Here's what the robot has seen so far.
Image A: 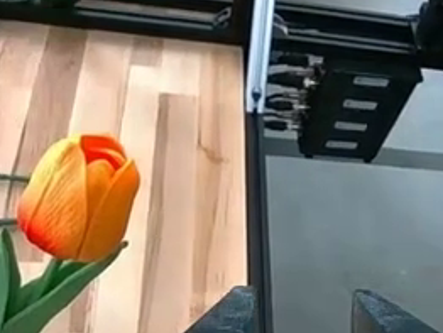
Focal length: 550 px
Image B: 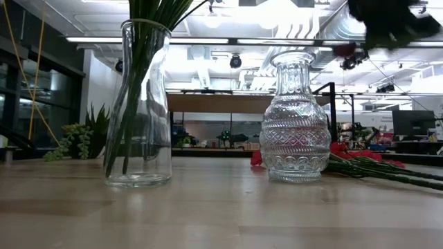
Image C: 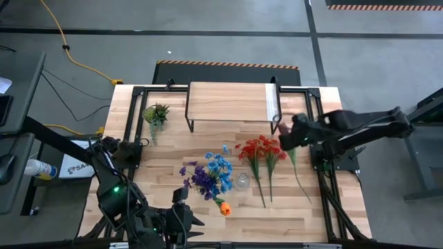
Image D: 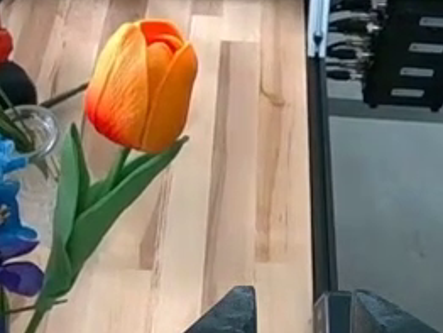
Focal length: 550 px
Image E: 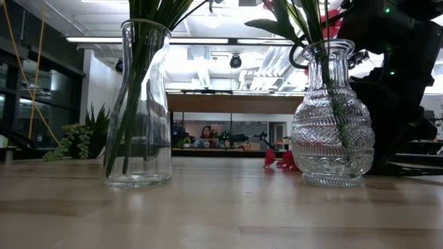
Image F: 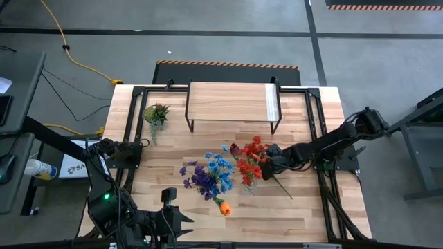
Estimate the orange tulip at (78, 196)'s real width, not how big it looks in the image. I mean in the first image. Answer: I'd say 33 mm.
